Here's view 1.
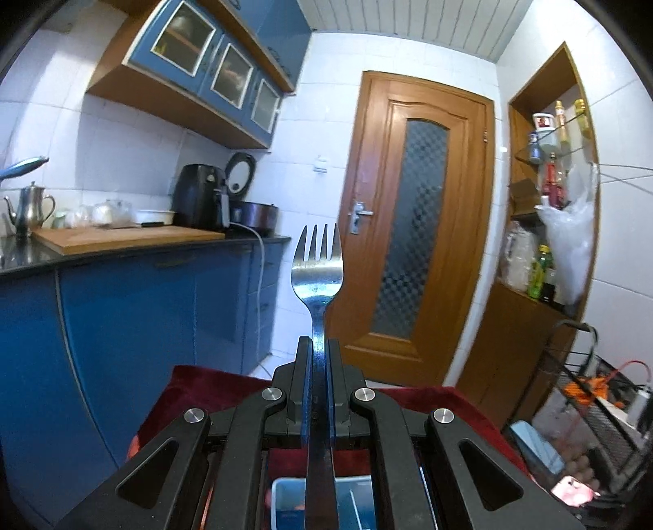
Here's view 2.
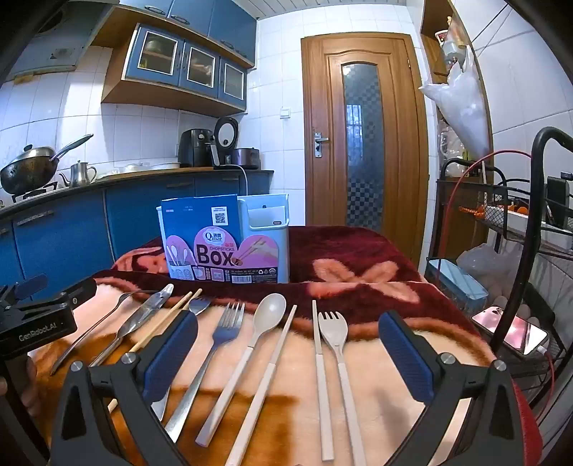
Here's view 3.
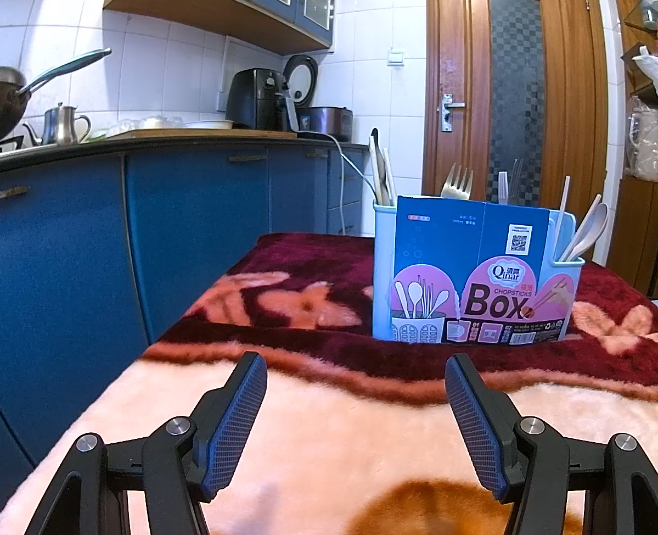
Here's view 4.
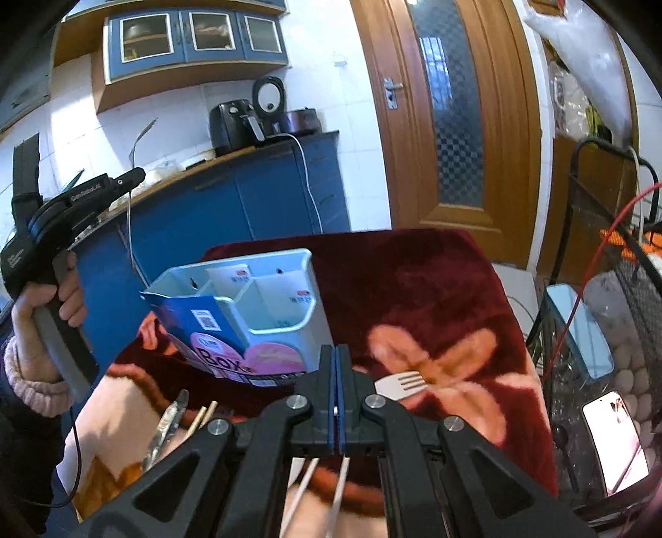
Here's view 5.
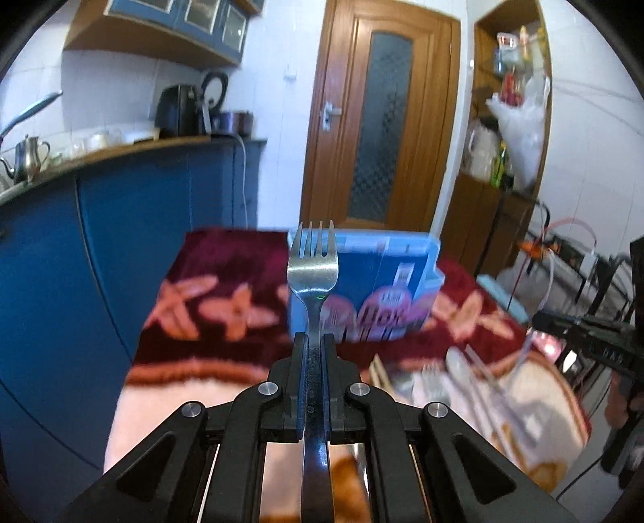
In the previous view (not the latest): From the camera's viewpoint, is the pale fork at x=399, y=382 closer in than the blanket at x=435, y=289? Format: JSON {"result": true}
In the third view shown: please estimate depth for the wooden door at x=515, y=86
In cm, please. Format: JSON {"result_cm": 117.2}
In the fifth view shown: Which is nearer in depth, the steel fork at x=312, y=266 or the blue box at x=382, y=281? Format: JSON {"result": "steel fork"}
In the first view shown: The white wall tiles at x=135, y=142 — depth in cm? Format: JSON {"result_cm": 74.5}
